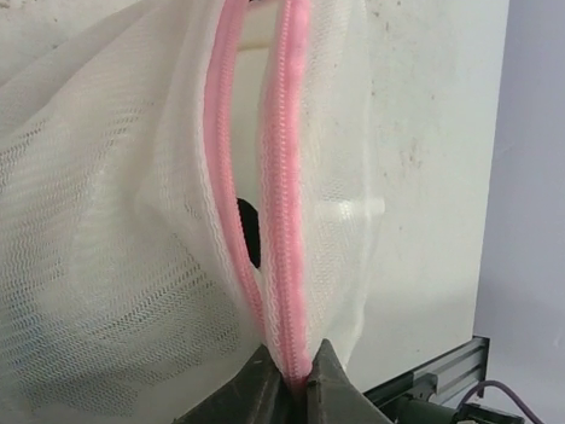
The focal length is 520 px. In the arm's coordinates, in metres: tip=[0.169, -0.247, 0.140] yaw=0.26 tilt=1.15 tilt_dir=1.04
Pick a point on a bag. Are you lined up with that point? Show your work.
Bag: pixel (70, 300)
Going straight down, the gripper lands at: (45, 295)
Error right in the image ≈ -0.036 m, after correcting for the viewing angle (in raw pixels, the point is right of the landing spot)
Error up in the image ≈ 0.014 m
Image right, in the arm's axes = (cos(yaw), sin(yaw)) = (cos(0.26), sin(0.26)) = (0.966, 0.257)
Image up, in the arm's axes = (-sin(yaw), cos(yaw)) = (-0.257, 0.966)
Move = error right × image right + error up × image up = -0.036 × (0.966, 0.257) + 0.014 × (-0.257, 0.966) = (-0.038, 0.004) m
Target = tip + move = (0.169, -0.247) + (-0.038, 0.004) = (0.131, -0.243) m
Length of the move = √((-0.038)² + 0.004²) = 0.038 m
Lined up (within 0.02 m)? 0.038 ≥ 0.02, so no
